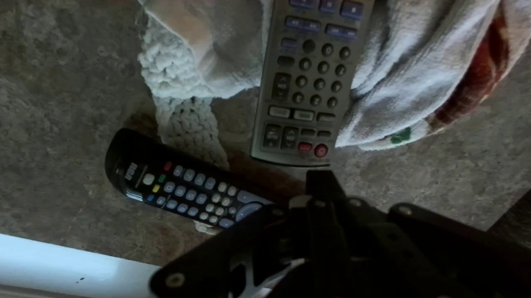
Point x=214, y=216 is 0.03 meters above the countertop.
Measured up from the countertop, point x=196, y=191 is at 0.03 meters.
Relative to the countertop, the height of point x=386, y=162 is 0.00 meters.
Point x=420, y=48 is 0.06 meters above the countertop.
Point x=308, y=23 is 0.06 meters above the countertop.
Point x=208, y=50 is 0.04 meters above the countertop.
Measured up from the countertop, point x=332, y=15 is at 0.06 meters.
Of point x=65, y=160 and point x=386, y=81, point x=65, y=160 is lower.
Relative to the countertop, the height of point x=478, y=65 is 0.06 meters.
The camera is 0.22 meters above the countertop.
